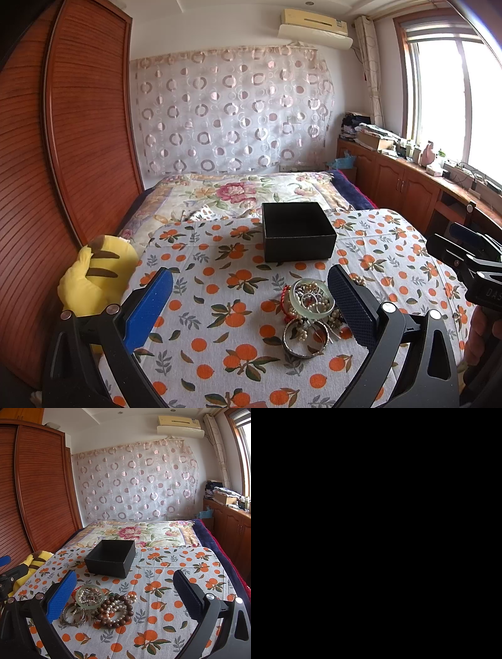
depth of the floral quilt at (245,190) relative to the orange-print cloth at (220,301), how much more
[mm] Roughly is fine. 1009
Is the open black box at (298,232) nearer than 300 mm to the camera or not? Nope.
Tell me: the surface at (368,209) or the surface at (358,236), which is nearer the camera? surface at (358,236)
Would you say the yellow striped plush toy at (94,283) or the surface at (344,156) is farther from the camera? surface at (344,156)
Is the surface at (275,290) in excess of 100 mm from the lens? Yep.
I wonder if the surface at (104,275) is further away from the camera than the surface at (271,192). Nope.
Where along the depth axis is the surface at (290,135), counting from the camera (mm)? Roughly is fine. 2074
